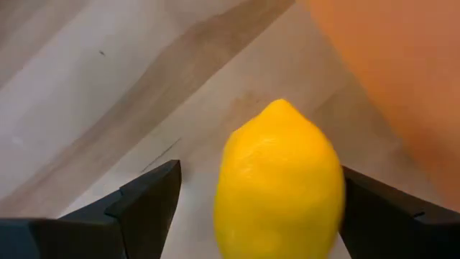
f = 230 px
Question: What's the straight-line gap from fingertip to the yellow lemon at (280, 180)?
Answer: About 0.039 meters.

